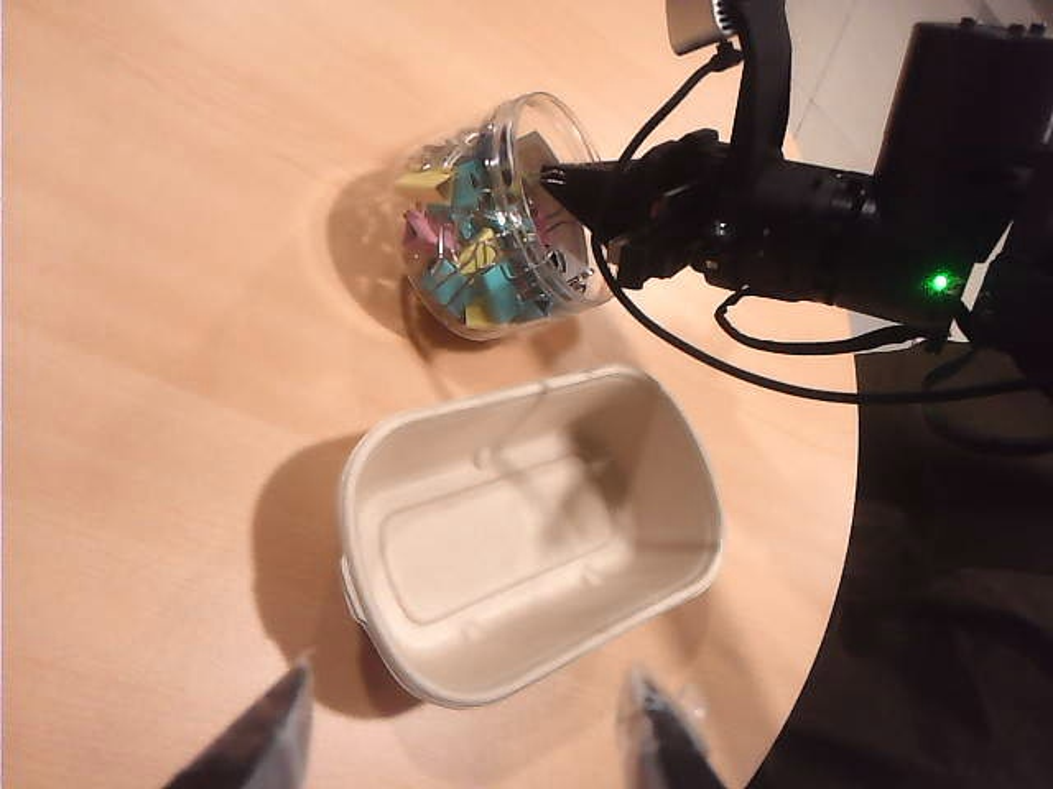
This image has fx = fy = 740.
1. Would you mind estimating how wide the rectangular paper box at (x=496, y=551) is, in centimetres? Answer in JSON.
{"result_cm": 11.2}
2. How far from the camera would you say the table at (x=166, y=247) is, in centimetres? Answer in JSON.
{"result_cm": 31.6}
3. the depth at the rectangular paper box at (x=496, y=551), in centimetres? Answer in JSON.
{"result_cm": 34.8}
